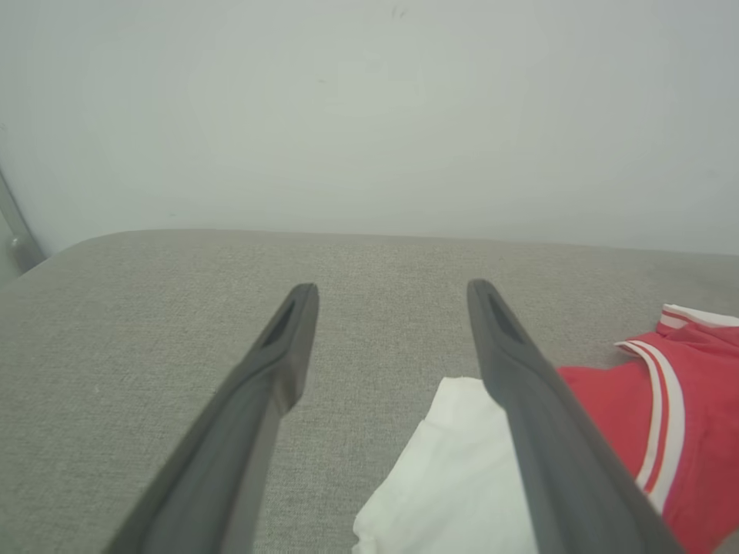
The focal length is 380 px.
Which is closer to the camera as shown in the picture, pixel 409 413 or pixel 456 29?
pixel 409 413

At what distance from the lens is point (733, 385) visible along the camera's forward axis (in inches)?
7.68

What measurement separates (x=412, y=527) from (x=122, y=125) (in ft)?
2.24

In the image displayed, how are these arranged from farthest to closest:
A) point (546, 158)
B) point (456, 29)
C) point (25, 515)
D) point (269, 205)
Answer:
point (269, 205)
point (546, 158)
point (456, 29)
point (25, 515)

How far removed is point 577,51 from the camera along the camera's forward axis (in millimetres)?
491

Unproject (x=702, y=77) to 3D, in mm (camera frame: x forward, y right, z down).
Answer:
(488, 498, -301)

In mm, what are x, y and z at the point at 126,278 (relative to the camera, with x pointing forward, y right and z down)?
(395, -239, 1)

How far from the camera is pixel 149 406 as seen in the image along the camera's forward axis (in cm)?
26.1

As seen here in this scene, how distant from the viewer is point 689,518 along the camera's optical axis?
16.3 cm

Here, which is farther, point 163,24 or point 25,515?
point 163,24

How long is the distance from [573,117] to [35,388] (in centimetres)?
68.4

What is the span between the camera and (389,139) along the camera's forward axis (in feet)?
1.91

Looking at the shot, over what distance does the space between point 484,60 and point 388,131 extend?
0.563 ft

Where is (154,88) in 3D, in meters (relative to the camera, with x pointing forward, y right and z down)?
(0.572, -0.317, -0.279)

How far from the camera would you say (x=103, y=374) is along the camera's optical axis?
286 millimetres

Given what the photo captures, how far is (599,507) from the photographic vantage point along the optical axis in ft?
0.16

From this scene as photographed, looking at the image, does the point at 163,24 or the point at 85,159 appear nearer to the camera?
the point at 163,24

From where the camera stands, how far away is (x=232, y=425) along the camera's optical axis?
0.07 meters

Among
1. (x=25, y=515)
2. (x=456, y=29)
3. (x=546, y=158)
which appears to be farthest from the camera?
(x=546, y=158)

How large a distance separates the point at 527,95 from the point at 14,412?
0.65m

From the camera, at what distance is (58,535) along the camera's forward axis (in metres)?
0.20

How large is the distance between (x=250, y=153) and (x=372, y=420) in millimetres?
505

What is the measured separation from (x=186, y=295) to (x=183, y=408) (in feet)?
0.44
